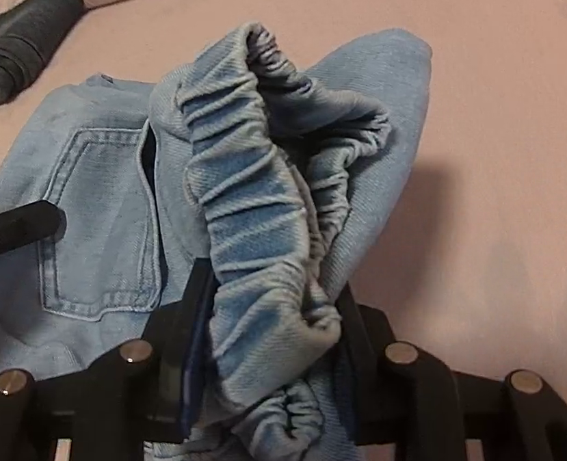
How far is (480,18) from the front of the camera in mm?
282

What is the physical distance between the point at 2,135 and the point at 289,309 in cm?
57.3

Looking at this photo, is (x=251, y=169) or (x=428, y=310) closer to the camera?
(x=251, y=169)

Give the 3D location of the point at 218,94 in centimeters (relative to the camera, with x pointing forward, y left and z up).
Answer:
(10.2, 1.6, 3.4)

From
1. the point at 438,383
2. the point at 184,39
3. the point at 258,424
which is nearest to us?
the point at 438,383

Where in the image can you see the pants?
[106, 213]

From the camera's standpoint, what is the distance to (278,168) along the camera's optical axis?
10.1 centimetres

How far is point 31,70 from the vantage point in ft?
1.74

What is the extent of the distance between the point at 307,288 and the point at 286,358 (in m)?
0.02

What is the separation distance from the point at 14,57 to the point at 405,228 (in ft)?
2.02

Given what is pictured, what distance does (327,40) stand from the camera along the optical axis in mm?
335

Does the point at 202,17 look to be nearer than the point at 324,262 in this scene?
No

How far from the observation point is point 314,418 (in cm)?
9.4

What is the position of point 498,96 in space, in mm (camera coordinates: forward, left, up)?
(237, -139, 81)

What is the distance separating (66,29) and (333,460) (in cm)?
72.9

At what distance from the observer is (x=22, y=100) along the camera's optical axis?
1.692 ft

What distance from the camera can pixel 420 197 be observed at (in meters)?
0.22

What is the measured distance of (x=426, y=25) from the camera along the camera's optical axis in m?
0.30

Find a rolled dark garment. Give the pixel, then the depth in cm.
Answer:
[24, 42], 52.6 cm
